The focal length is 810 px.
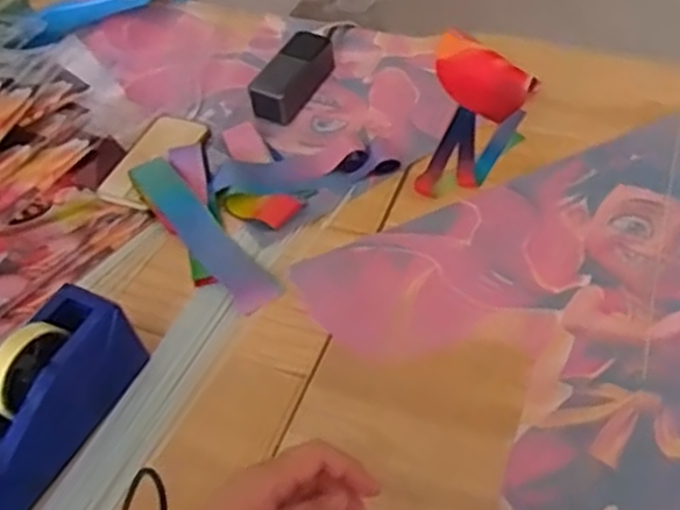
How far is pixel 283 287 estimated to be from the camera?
0.848 metres

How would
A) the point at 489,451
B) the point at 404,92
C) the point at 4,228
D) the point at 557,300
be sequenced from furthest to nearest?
the point at 404,92 > the point at 4,228 > the point at 557,300 > the point at 489,451

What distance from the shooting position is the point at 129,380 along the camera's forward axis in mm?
789

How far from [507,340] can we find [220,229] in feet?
1.098

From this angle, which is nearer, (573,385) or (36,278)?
(573,385)

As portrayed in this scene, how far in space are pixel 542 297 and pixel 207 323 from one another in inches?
13.26

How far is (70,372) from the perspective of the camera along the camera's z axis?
71.5 cm

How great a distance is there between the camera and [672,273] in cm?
81.1

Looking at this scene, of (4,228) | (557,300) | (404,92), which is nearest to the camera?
(557,300)

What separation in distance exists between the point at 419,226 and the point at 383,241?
0.045 meters

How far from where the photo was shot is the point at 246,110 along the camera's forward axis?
102.4cm

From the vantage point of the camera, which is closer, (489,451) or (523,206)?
(489,451)

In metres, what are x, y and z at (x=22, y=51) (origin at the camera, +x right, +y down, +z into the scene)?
(-0.402, -0.259, 1.051)

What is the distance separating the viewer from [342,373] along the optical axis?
781 millimetres

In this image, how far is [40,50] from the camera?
1068 mm

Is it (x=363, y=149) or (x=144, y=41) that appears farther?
(x=144, y=41)

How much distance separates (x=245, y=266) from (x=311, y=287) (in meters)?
0.076

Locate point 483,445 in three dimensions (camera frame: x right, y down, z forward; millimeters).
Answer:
(128, 169, 721)

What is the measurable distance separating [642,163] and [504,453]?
39.8cm

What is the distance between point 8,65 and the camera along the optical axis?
1.018 meters

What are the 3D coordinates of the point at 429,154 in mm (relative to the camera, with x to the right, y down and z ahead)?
(106, -120, 952)

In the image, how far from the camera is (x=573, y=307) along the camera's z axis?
79.6 centimetres

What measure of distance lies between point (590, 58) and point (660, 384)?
0.461m
